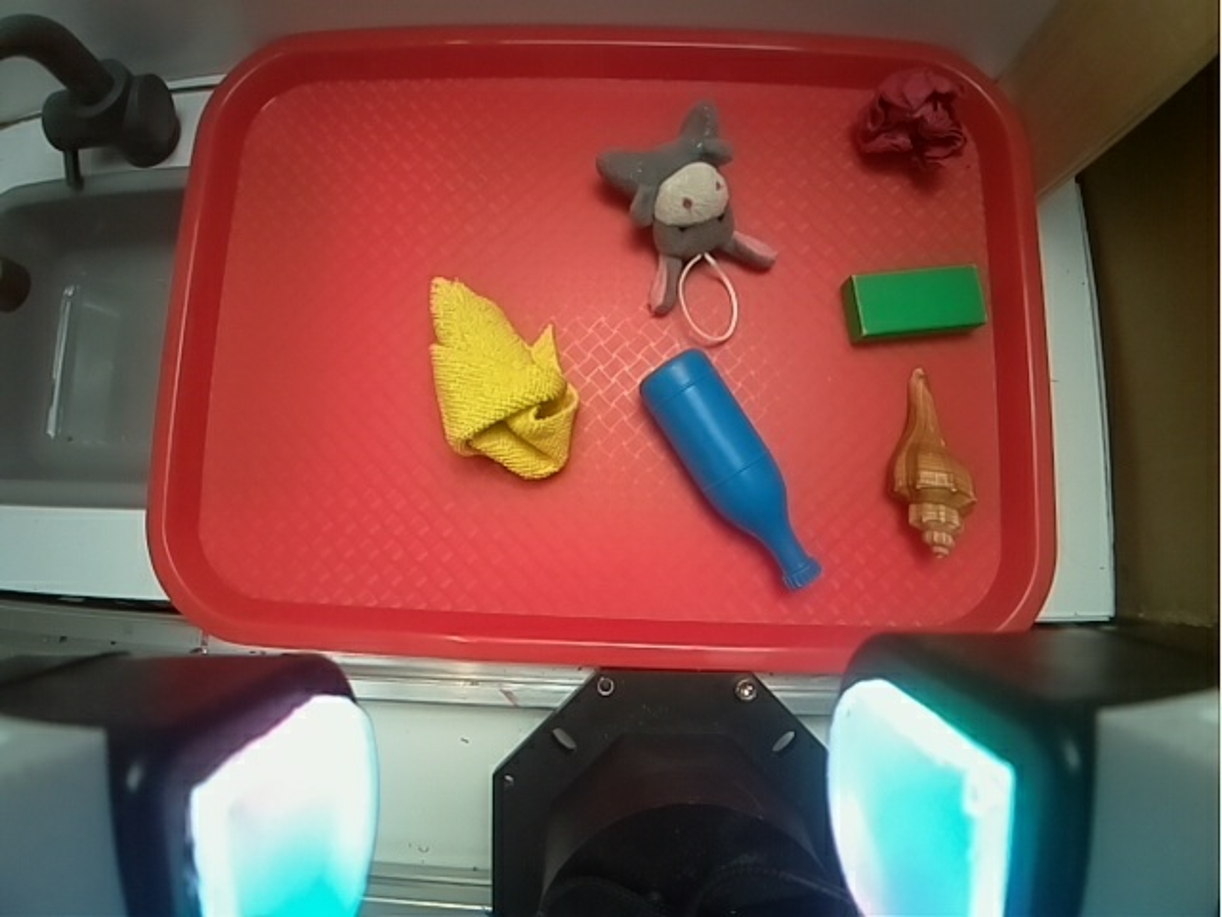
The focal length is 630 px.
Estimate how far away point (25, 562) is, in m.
0.296
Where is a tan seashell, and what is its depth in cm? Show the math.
Pixel: (930, 469)
Edge pixels: (889, 481), (952, 453)
Span in the image = √((952 − 889)² + (481 − 453)²) = 69 px
Real span ≈ 2.8 cm
Depth = focal length × real span / span in the image = 630 × 2.8 / 69 = 25.6 cm
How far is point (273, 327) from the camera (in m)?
0.302
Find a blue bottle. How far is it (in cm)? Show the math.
Pixel: (724, 461)
Edge pixels: (664, 363), (807, 584)
Span in the image = √((807 − 664)² + (584 − 363)²) = 263 px
Real span ≈ 11.1 cm
Depth = focal length × real span / span in the image = 630 × 11.1 / 263 = 26.6 cm
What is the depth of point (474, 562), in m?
0.288
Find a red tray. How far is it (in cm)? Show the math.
Pixel: (212, 344)
Edge pixels: (168, 330), (1046, 364)
Span in the image = √((1046 − 168)² + (364 − 330)²) = 879 px
Real span ≈ 40.9 cm
Depth = focal length × real span / span in the image = 630 × 40.9 / 879 = 29.3 cm
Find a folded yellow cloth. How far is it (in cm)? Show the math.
Pixel: (499, 379)
Edge pixels: (434, 379), (566, 379)
Span in the image = 566 − 434 = 132 px
Real span ≈ 5.7 cm
Depth = focal length × real span / span in the image = 630 × 5.7 / 132 = 27.2 cm
